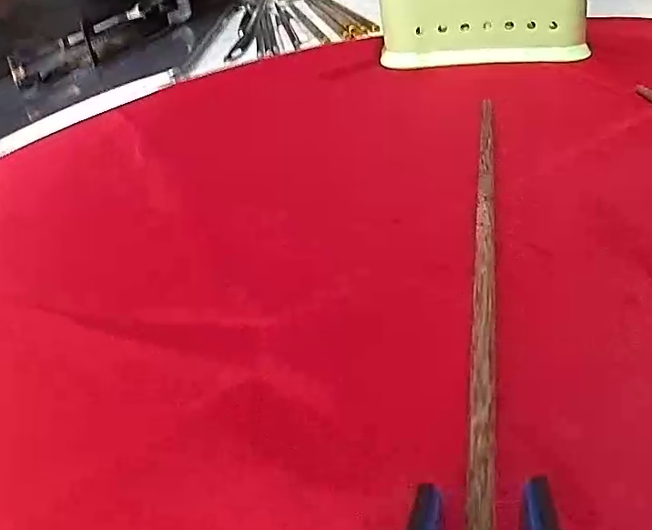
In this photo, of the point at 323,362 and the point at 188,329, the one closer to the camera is the point at 323,362.
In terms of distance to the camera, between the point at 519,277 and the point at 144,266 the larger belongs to the point at 144,266.
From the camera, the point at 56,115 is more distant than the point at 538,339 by 32.5 cm.
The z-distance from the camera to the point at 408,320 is 17.4 cm.
